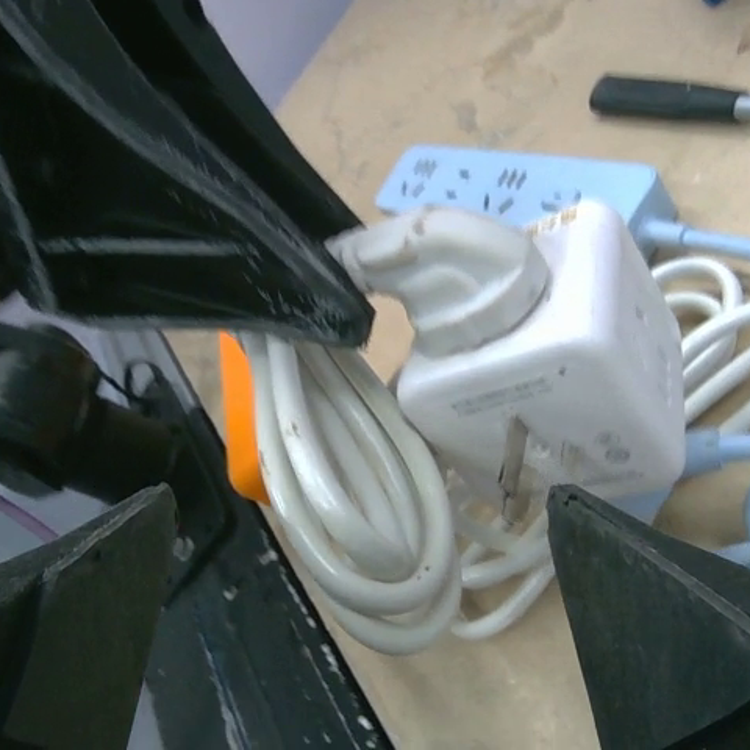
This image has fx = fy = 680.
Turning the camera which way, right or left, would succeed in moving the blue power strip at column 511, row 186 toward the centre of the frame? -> right
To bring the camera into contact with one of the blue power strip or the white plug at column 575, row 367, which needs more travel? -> the blue power strip
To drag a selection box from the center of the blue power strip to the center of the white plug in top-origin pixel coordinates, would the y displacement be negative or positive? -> positive
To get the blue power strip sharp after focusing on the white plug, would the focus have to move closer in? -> no
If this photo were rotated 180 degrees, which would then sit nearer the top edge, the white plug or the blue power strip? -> the white plug
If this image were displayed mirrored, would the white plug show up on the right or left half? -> left
